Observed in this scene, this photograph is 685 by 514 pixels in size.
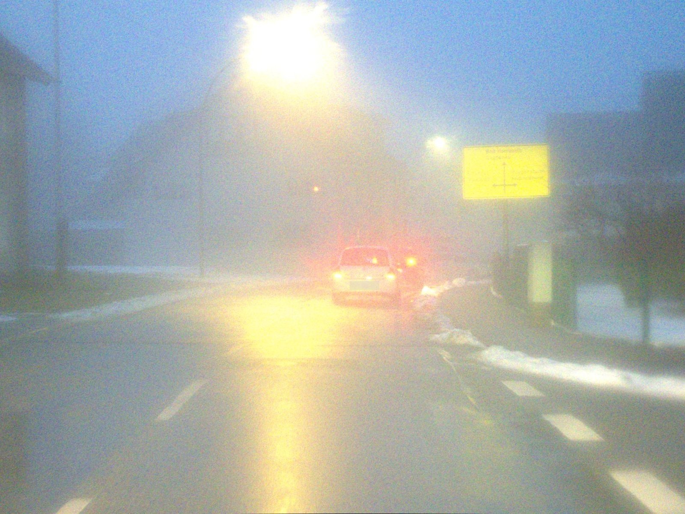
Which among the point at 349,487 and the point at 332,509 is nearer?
the point at 332,509

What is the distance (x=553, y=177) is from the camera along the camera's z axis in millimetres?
46376

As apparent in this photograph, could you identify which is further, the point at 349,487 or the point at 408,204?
the point at 408,204

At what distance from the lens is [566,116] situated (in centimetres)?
4626

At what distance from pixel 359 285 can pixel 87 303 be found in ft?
31.3

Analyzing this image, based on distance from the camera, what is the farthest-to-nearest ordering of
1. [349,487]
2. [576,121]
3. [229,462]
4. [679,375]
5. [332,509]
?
[576,121] → [679,375] → [229,462] → [349,487] → [332,509]

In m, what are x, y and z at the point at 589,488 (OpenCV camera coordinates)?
(1.46, 1.36, 8.68)

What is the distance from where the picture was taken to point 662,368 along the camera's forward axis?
1536 cm

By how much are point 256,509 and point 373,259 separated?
2656cm

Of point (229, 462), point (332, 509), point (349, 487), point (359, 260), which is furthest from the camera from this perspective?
point (359, 260)

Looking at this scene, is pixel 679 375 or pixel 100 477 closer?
pixel 100 477

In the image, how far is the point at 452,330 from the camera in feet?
69.6

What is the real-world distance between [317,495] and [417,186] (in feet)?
128

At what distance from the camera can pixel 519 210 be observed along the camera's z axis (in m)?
46.8

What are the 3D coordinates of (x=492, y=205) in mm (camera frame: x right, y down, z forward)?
(4804, -1633, 46882)

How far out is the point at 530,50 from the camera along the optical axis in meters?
46.2

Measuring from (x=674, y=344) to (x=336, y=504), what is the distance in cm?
1134

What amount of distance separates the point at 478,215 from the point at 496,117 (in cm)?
316

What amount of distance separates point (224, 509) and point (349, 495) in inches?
30.4

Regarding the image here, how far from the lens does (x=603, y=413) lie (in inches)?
469

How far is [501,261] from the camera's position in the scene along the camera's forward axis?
46.9 metres

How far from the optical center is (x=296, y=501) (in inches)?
324

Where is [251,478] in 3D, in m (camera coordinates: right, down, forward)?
(-0.55, 1.33, 8.85)
